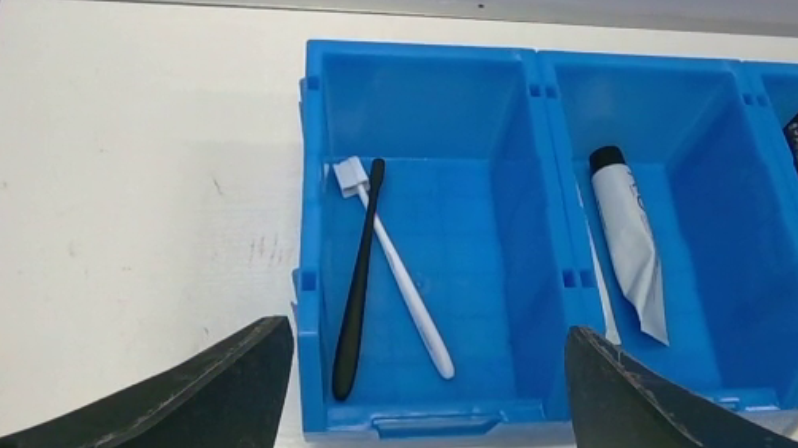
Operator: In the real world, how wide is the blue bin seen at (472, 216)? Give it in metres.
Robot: 0.145
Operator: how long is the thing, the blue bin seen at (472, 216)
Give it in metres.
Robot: 0.244
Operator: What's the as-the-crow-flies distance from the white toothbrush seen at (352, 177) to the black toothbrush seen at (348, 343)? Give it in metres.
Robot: 0.128
